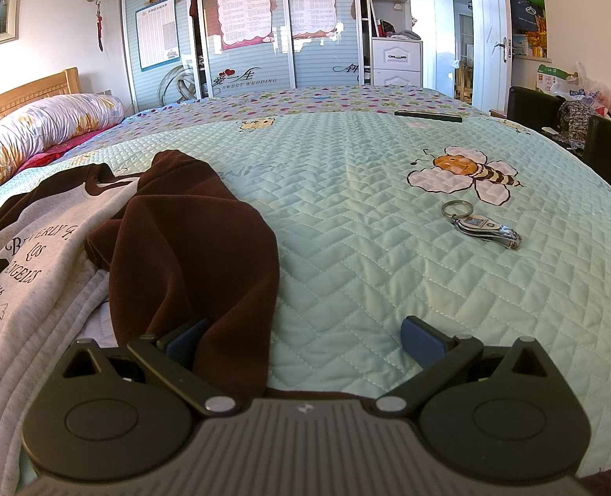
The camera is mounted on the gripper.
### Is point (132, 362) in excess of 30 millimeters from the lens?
Yes

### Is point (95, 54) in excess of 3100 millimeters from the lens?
No

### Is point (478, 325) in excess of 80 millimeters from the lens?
Yes

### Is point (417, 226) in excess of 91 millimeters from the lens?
Yes

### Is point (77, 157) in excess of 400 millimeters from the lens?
Yes

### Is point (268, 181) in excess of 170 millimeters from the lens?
Yes

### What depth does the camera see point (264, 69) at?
Approximately 1770 millimeters

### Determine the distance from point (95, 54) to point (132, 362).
Approximately 2402 millimeters

